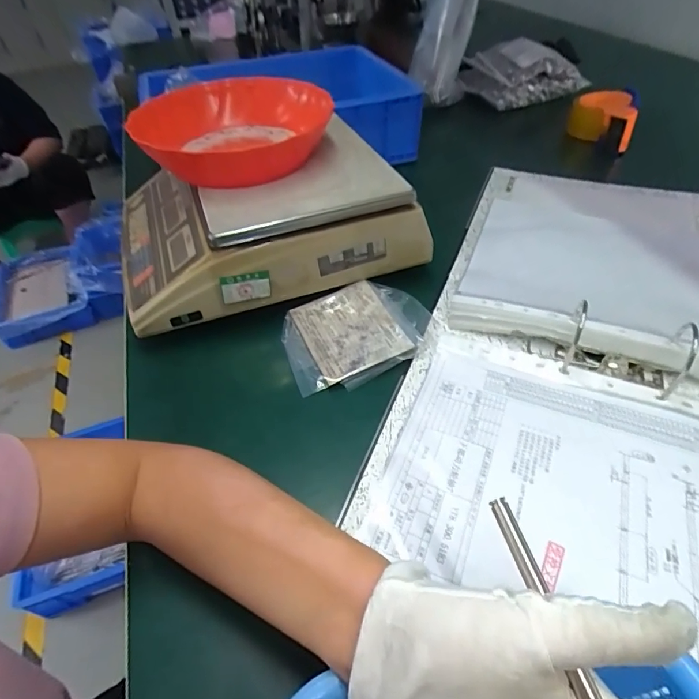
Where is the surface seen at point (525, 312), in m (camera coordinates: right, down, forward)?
(0.165, -0.035, 0.420)

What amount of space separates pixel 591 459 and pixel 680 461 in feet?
0.210

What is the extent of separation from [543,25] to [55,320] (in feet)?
4.907

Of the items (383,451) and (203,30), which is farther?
(203,30)

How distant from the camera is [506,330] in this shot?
0.429 metres

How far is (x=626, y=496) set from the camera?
32.4 centimetres

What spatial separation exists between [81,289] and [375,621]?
4.462ft

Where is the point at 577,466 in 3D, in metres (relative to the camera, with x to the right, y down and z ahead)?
(0.173, 0.089, 0.339)

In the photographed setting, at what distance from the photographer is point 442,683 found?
0.530 feet

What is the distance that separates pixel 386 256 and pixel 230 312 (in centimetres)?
17.0

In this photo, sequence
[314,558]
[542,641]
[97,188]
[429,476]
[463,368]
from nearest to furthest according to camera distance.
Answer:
[542,641]
[314,558]
[429,476]
[463,368]
[97,188]

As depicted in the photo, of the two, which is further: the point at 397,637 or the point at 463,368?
the point at 463,368

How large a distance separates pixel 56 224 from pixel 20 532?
66.17 inches

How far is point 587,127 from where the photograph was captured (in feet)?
2.360

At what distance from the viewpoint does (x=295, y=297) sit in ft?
1.525

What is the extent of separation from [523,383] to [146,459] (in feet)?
1.008

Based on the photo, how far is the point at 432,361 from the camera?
0.422 m

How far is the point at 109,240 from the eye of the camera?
141.4cm

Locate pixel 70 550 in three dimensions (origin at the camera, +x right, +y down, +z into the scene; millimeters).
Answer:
(-166, 120, 266)

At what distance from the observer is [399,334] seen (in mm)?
435

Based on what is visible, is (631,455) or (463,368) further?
(463,368)

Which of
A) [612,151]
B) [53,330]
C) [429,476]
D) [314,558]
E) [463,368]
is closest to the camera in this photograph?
[314,558]

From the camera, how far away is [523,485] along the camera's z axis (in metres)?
0.332
